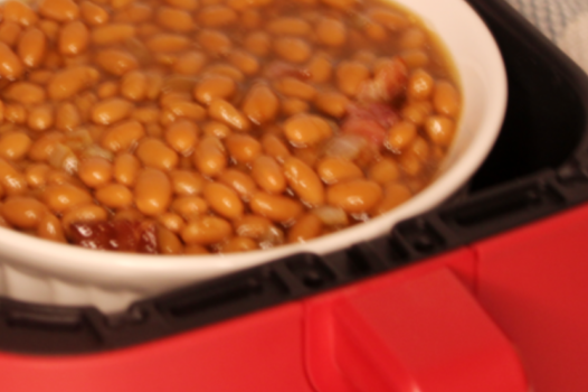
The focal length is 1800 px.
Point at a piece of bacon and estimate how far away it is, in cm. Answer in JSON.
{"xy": [115, 235], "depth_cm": 49.4}
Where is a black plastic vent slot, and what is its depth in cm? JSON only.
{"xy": [226, 295], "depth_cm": 43.8}
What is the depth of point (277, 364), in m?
0.44
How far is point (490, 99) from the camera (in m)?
0.53
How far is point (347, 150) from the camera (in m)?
0.52
